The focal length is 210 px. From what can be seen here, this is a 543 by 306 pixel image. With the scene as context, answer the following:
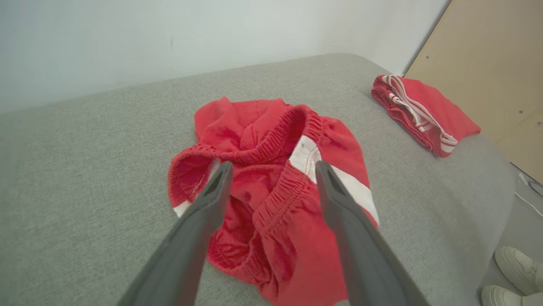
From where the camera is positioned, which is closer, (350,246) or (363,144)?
(350,246)

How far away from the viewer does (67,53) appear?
0.349 metres

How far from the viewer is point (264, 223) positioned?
0.449 feet

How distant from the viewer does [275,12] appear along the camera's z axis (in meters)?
0.531

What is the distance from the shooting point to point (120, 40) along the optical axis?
38.5 cm

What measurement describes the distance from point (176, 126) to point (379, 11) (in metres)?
0.871

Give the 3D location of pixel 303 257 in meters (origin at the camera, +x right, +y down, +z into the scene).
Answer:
(0.019, 0.060, 0.127)

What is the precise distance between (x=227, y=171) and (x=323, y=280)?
0.309ft

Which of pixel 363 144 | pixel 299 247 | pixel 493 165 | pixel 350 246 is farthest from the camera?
pixel 493 165

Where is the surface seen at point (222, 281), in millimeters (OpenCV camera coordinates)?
(-40, 94, 159)

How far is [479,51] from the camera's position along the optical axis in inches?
32.59

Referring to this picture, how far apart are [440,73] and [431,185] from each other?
1.089m

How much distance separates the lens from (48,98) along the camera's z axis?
375 millimetres

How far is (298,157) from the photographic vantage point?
0.445ft

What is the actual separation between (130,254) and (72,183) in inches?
3.77

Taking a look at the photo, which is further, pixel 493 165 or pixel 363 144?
pixel 493 165

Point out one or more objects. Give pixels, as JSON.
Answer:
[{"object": "wooden board", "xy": [488, 64]}]

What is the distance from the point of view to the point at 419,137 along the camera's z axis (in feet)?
1.060
